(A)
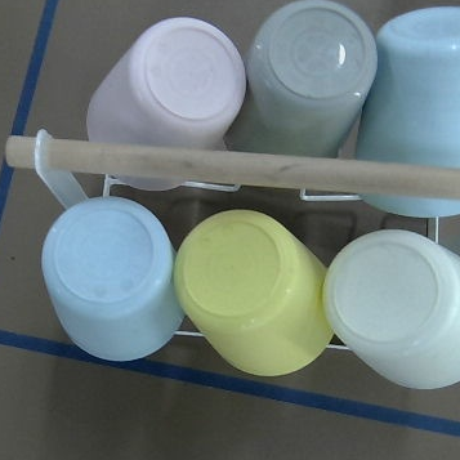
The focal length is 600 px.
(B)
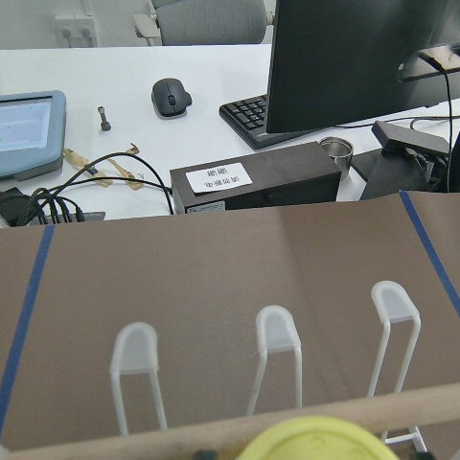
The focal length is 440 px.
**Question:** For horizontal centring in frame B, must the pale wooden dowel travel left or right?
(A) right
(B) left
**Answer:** B

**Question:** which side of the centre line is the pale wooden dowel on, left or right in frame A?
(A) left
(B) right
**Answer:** A

